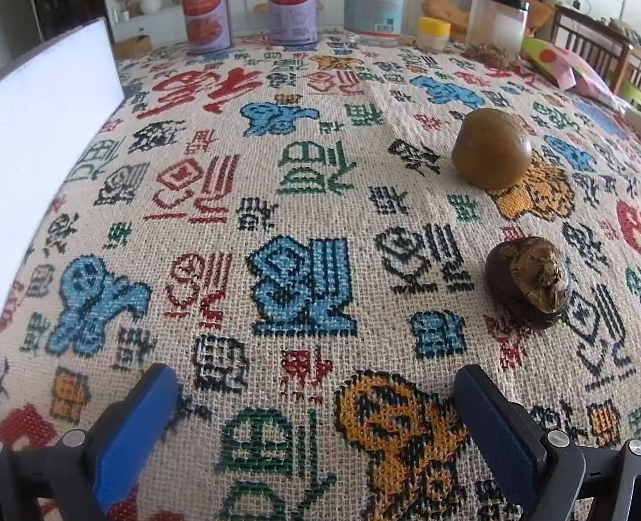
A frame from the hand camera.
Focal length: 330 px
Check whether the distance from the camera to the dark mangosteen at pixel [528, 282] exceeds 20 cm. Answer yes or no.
No
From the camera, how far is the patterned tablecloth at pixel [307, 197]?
17.2 cm
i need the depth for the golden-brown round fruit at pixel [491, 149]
15.3 cm
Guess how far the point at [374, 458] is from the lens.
9.5 cm
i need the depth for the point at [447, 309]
13.0 cm
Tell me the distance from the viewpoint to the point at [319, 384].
11.1 cm
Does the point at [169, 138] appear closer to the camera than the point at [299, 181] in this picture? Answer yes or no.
No
